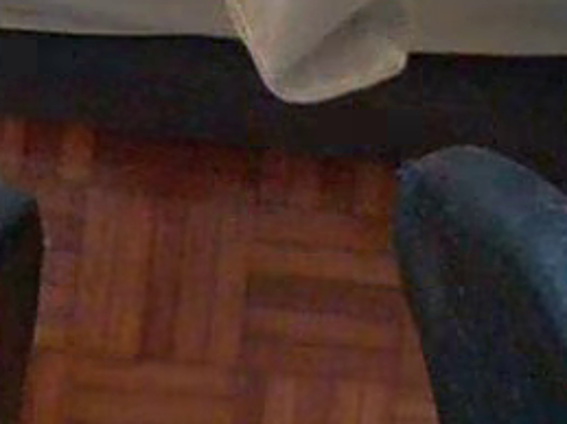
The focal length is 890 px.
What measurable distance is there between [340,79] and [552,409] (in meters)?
0.152

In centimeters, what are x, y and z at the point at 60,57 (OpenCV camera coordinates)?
(-11.5, -7.8, 45.3)

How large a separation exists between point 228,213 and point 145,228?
0.063m

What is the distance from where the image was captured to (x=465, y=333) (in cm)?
8.3

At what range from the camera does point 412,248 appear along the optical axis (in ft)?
0.325

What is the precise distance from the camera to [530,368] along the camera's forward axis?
0.069 m

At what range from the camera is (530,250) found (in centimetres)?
7.3

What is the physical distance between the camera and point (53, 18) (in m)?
0.408

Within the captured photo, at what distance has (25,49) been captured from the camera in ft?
1.465

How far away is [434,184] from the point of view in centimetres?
9.3

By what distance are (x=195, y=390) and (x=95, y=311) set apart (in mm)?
96

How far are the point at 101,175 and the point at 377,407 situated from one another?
27.1 centimetres

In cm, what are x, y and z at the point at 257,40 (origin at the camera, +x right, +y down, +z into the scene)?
(-0.7, -3.9, 21.1)

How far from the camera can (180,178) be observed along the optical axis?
0.656 m

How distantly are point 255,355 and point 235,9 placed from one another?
469 mm

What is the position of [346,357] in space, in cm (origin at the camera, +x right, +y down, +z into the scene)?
(4.6, 11.1, 66.8)

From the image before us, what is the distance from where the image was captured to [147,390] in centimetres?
64.6

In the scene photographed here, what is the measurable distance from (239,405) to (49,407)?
5.62 inches
